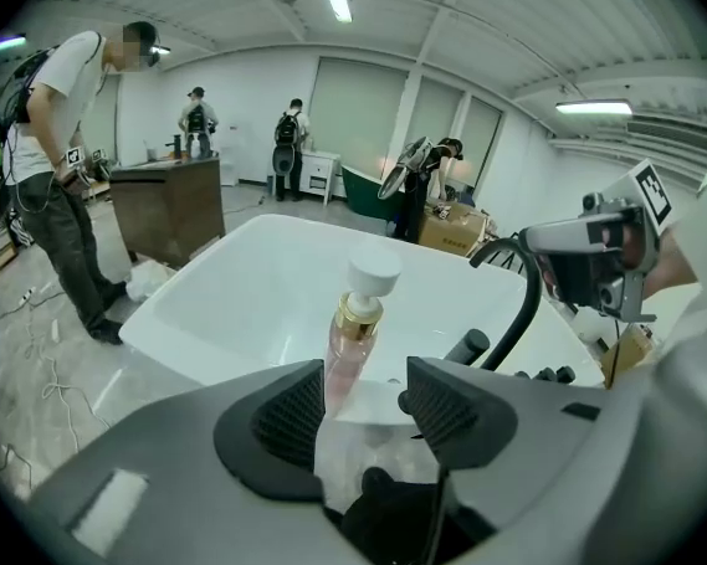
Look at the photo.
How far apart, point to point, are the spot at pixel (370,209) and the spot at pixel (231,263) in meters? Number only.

2.63

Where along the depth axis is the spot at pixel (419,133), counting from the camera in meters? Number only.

2.65

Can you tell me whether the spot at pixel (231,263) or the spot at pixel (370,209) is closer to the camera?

spot at pixel (231,263)

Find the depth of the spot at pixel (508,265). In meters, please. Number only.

2.42

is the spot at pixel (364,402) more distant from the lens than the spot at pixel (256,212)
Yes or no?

no

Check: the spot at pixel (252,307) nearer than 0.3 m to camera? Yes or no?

no

